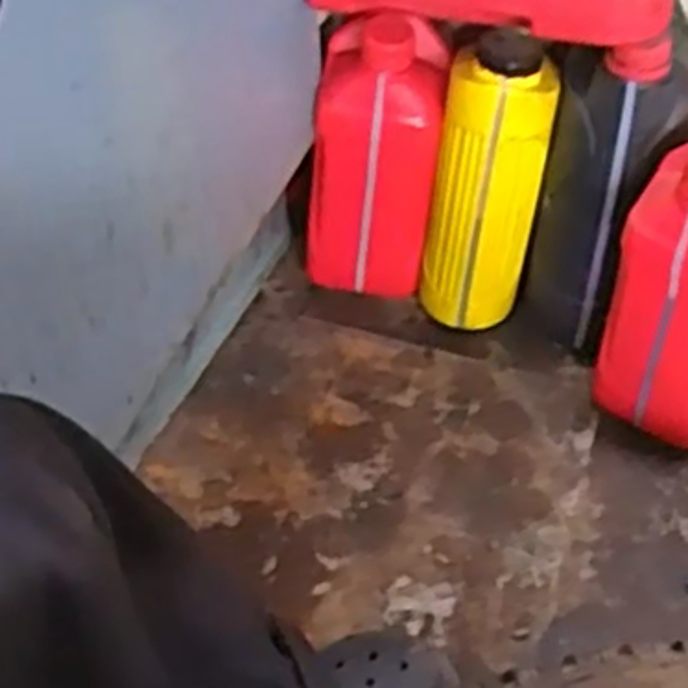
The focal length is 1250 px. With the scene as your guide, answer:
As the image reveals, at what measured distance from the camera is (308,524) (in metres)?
1.031

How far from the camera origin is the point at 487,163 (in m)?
1.055

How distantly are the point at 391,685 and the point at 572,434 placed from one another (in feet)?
1.087

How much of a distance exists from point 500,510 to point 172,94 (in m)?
0.438

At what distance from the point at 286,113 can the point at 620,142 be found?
27.4 centimetres

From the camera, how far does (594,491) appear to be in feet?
3.454

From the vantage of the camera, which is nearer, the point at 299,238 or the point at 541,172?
the point at 541,172

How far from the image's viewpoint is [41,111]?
666 millimetres

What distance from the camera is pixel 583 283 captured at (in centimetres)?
111.1

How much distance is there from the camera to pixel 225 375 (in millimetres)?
1150

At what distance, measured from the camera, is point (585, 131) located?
3.329ft

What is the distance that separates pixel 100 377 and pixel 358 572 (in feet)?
0.989

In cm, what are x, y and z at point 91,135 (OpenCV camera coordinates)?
(-14.4, -11.9, 72.6)

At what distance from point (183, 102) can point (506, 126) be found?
0.299m

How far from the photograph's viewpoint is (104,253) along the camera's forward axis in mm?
772

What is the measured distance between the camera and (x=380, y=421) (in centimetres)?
110.7

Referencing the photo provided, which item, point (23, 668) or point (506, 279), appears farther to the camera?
point (506, 279)

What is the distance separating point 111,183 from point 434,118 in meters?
0.379

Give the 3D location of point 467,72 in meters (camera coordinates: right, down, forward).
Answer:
(0.100, -0.219, 1.000)

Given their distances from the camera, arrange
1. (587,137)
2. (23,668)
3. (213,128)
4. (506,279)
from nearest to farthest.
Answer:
(23,668) < (213,128) < (587,137) < (506,279)

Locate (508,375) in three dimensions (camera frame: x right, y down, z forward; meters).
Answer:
(0.154, 0.029, 1.155)

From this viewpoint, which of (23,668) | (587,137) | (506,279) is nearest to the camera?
(23,668)

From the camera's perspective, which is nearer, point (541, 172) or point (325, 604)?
point (325, 604)
